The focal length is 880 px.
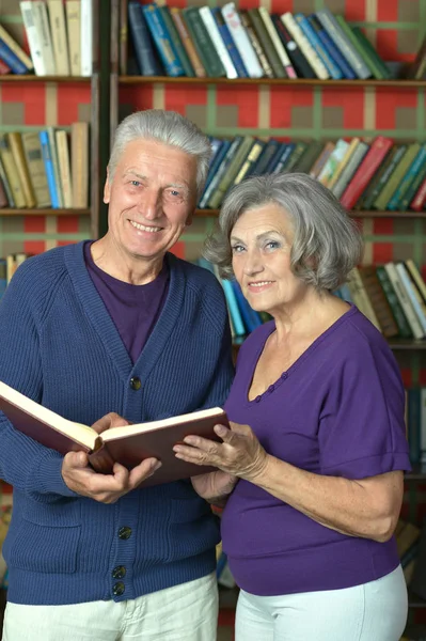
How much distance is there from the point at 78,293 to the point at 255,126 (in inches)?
90.6

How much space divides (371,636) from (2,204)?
2.56m

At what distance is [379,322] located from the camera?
3734mm

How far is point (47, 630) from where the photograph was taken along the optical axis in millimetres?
1691

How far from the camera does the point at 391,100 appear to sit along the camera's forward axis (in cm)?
393

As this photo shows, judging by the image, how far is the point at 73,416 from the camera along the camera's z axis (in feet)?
5.75

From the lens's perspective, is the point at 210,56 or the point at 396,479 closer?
the point at 396,479

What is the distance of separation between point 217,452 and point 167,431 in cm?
14

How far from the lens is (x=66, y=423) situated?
4.75 feet

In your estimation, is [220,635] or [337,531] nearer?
[337,531]

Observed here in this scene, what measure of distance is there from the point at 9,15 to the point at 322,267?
2566mm

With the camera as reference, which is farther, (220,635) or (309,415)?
(220,635)

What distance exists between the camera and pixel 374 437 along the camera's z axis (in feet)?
5.27

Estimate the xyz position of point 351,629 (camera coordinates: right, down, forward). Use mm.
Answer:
(256, 569, 1621)

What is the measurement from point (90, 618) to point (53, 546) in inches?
6.0

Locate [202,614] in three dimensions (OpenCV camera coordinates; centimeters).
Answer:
(-2, 61, 183)

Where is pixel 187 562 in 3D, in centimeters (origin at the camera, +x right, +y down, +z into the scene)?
(-5, 50, 181)

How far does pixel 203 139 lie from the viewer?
1.87 m

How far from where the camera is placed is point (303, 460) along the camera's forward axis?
1.69m

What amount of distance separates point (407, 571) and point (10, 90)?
2.69m

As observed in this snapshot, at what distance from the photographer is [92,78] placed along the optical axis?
140 inches
